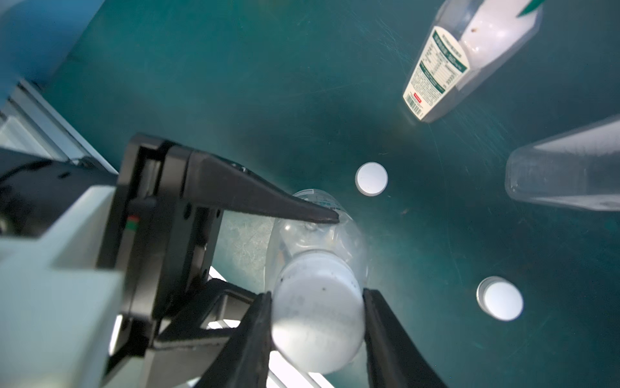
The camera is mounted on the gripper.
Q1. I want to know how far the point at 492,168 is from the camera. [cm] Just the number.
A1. 26.8

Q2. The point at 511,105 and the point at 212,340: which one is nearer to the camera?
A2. point at 212,340

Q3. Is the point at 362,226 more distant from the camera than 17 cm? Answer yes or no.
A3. yes

